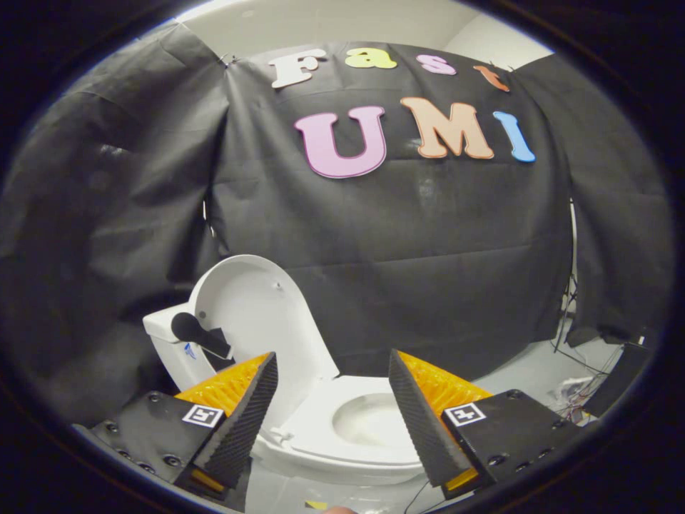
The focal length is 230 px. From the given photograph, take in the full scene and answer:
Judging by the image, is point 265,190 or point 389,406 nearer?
point 389,406

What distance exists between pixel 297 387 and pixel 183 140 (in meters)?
0.902

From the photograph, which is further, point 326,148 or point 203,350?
point 326,148

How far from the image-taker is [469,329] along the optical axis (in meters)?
0.729

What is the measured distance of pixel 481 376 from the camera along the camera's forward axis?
75.8 cm

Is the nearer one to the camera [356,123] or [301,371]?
[301,371]

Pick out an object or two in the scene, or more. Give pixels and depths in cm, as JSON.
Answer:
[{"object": "toilet seat", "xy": [313, 429], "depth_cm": 33.6}, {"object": "toilet lid", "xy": [255, 314], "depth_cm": 43.3}, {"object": "tank", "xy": [166, 335], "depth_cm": 25.6}, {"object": "pale floor", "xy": [519, 371], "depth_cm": 73.4}]

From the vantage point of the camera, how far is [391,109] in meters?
0.658

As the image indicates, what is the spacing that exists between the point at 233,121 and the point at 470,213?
0.992 m

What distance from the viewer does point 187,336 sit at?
0.226 m

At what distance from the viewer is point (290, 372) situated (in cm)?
45.8

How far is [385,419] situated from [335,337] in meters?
0.394

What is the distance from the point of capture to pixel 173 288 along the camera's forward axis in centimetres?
47.0

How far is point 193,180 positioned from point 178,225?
0.658 feet

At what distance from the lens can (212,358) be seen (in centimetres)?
26.7

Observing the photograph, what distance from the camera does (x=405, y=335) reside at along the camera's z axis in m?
0.745

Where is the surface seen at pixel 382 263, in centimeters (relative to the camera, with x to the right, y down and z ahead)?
(12.5, 2.4, 73.0)

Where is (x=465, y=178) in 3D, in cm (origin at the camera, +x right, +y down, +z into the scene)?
(42.3, -31.6, 68.6)
